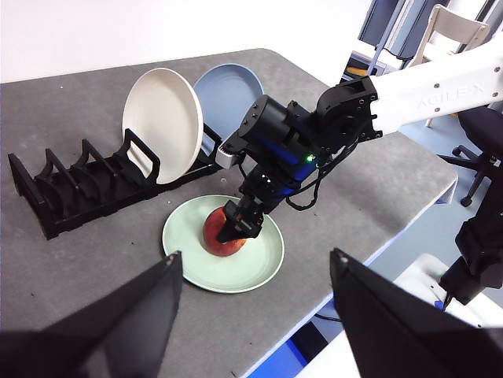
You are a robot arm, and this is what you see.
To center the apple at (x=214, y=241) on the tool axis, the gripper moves 0.068 meters left and 0.200 meters down.
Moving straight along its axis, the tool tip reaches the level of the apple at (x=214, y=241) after 0.381 meters.
